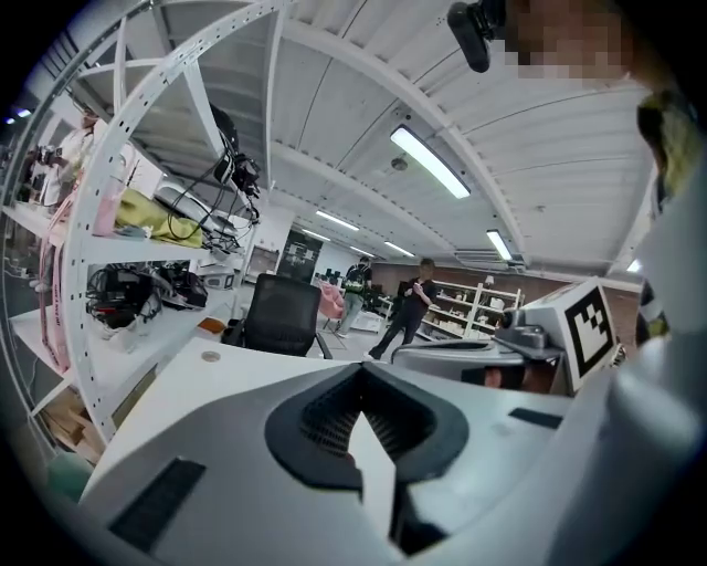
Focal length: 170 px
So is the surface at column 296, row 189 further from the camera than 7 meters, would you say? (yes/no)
No

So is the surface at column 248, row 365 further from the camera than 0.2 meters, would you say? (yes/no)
Yes

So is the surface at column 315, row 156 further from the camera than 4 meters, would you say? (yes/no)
No

